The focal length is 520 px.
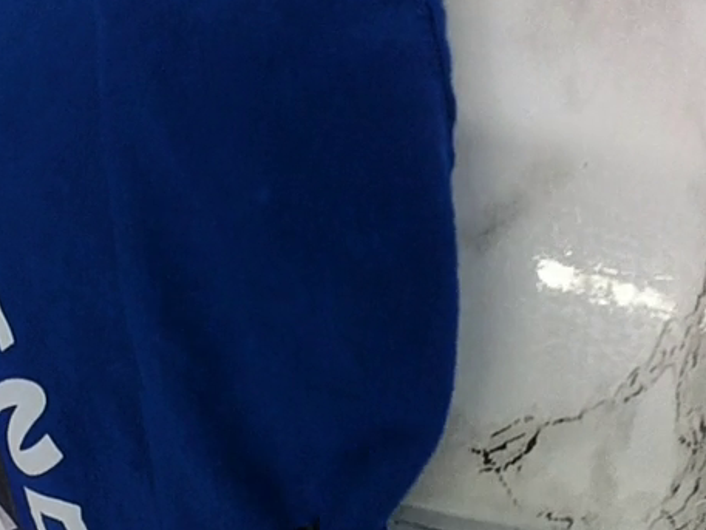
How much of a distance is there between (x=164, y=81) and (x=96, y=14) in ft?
0.105

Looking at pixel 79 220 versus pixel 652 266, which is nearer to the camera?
pixel 652 266

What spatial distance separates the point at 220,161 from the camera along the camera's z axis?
0.100 metres

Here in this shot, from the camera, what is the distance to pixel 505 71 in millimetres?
89

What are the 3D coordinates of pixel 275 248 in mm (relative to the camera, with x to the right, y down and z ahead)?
(-15, -3, 97)

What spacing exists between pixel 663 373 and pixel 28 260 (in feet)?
0.477

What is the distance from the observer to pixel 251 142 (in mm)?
98

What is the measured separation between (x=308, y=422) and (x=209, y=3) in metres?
0.089

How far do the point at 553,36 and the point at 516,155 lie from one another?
25 mm

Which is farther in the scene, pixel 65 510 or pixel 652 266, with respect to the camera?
pixel 65 510

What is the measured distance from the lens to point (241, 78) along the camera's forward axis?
0.321 feet

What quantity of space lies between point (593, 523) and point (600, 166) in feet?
0.223

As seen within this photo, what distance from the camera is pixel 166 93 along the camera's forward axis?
102 millimetres

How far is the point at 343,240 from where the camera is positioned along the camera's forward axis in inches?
3.71

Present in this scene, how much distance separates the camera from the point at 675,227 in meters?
0.082

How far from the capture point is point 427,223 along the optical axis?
0.298ft

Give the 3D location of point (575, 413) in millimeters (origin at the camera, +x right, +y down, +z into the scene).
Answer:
(41, 27, 88)

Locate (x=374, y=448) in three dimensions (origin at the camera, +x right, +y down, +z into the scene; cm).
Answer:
(0.4, 3.4, 9.3)

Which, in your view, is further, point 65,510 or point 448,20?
point 65,510

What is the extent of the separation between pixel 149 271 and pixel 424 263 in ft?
0.185

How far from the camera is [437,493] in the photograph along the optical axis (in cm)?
9.4
